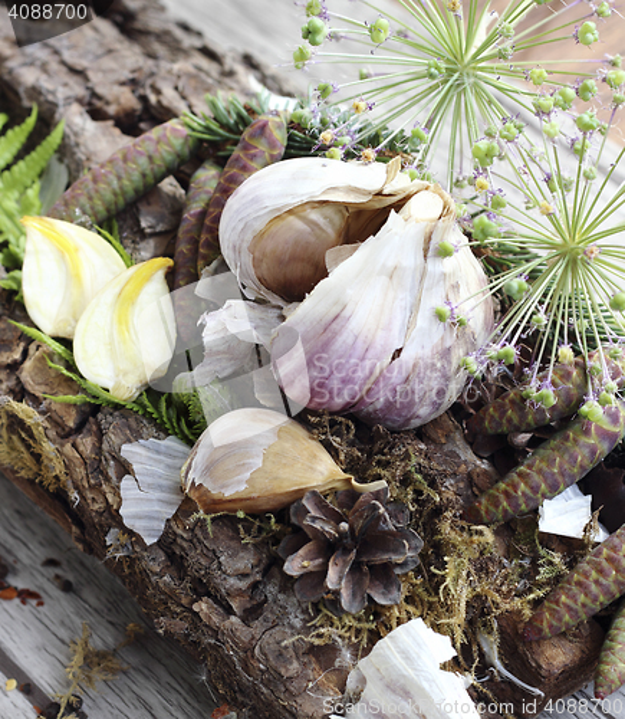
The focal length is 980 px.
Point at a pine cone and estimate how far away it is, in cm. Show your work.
Pixel: (349, 550)
Endpoints: (279, 554), (423, 544)
Size in pixels = √((423 − 279)² + (554 − 544)²) = 144 px
Physical size ≈ 2.9 cm
Distance = focal length × physical size / size in pixels = 980 × 2.9 / 144 = 19.7 cm
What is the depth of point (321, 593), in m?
0.197
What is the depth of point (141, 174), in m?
0.247
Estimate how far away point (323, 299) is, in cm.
19.4
